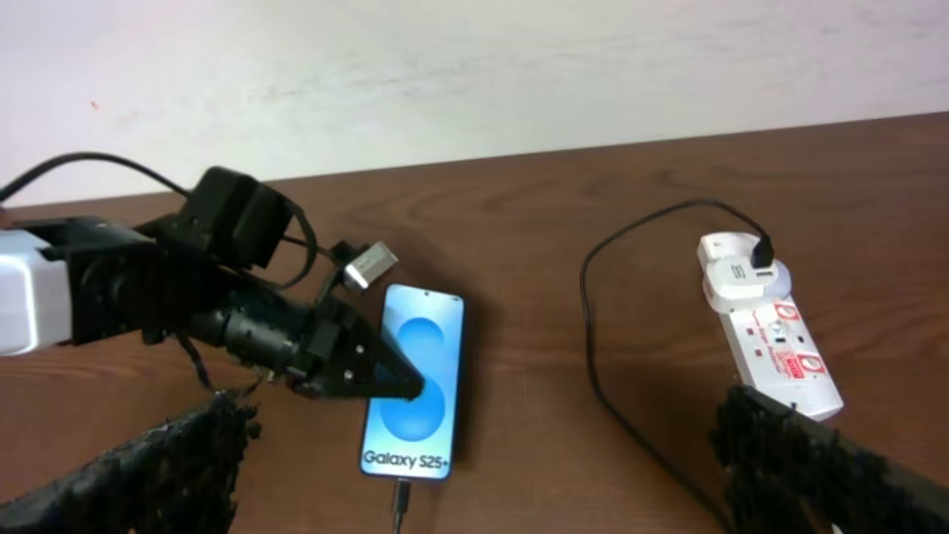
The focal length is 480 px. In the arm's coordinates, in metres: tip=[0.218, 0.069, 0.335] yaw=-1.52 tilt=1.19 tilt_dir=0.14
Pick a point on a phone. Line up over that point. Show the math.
Phone: at (409, 424)
Spot straight below the gripper: below the image
Gap right in the image ≈ -0.102 m
Gap up in the image ≈ 0.129 m
Image right, in the arm's axes = (cos(yaw), sin(yaw)) = (cos(-1.52), sin(-1.52)) = (0.051, -0.999)
Image up, in the arm's axes = (-sin(yaw), cos(yaw)) = (0.999, 0.051)
Move = gap right × image right + gap up × image up = -0.102 × (0.051, -0.999) + 0.129 × (0.999, 0.051) = (0.124, 0.108) m
Target = tip + move = (0.218, 0.069) + (0.124, 0.108) = (0.342, 0.177) m
Distance to move = √(0.124² + 0.108²) = 0.164 m
Lined up already (within 0.02 m)? 0.164 ≥ 0.02, so no
